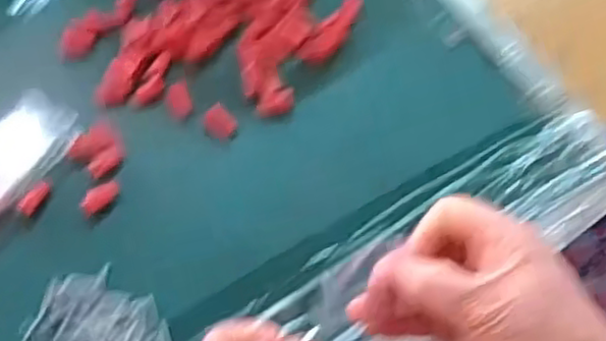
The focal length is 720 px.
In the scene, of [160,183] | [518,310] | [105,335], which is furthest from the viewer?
[160,183]

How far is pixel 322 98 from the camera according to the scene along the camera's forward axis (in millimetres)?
538

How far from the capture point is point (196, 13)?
22.01 inches

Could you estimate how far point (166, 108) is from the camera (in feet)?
1.743

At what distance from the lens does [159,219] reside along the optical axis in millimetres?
495

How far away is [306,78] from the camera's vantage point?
54.5cm

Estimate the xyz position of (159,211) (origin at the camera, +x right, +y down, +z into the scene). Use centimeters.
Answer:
(-10.0, 2.9, 49.7)

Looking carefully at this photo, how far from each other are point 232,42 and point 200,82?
4.1 centimetres

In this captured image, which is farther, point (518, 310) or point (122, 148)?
point (122, 148)

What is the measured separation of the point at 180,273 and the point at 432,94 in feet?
0.736

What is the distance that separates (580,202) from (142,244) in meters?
0.304

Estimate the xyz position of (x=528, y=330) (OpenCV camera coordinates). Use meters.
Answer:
(0.099, 0.070, 0.312)

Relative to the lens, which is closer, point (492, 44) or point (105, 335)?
point (105, 335)

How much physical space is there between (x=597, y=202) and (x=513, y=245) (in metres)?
0.194

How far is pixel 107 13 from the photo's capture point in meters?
0.570

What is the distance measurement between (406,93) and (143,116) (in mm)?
195

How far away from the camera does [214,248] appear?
49.2 cm

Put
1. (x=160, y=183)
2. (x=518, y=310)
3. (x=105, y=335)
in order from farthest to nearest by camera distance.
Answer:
(x=160, y=183), (x=105, y=335), (x=518, y=310)

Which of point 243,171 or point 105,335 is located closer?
point 105,335

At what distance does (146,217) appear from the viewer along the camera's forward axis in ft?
1.627

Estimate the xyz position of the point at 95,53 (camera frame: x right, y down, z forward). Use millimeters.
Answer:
(-161, -90, 560)

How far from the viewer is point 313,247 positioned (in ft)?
1.630

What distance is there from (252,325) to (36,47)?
1.056 ft
